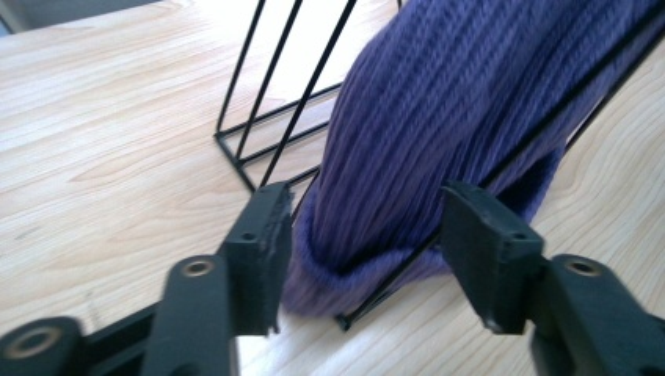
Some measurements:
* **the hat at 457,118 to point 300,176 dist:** 5.2 inches.
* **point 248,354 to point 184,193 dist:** 4.2 inches.
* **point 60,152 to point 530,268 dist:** 10.9 inches.
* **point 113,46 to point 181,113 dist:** 4.2 inches.
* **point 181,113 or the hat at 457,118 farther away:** Point 181,113.
